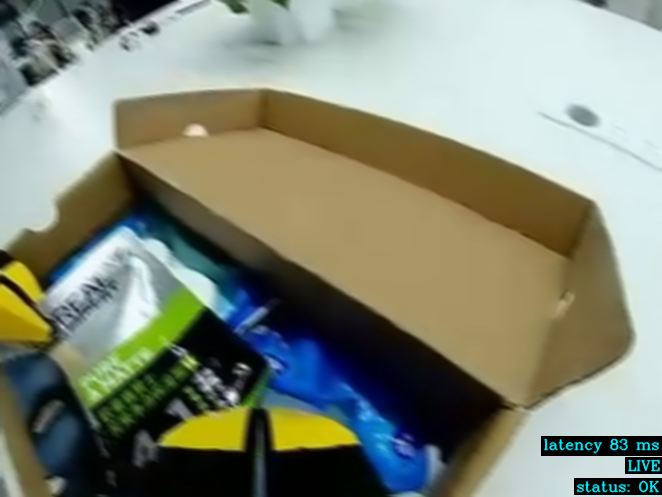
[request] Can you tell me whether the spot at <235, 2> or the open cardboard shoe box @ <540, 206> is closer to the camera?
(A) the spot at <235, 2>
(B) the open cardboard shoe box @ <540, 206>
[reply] B
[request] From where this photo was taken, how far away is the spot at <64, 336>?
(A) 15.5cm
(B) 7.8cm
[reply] A
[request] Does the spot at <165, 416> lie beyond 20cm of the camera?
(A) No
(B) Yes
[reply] A
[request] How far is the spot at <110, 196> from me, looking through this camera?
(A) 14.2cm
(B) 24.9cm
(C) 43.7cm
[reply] B
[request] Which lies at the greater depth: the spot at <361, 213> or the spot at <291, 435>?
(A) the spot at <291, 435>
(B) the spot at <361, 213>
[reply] B
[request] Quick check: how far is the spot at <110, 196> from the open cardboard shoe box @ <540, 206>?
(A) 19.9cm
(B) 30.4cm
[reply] B
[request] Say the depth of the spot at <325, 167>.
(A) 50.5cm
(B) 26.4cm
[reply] B
